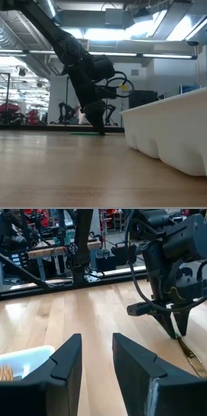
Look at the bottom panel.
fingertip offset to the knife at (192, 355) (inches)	8.2 to the right / 5.9 down / 8.4 forward
